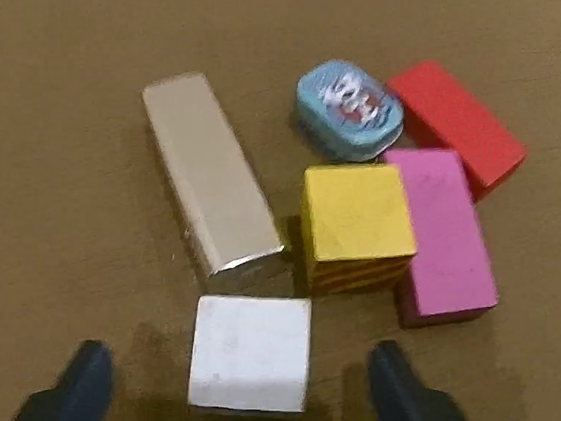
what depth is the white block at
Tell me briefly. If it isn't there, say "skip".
4.3in or so.
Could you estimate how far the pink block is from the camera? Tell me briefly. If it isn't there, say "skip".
Estimated at 5.3in.
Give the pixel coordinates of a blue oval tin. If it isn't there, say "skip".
(348, 107)
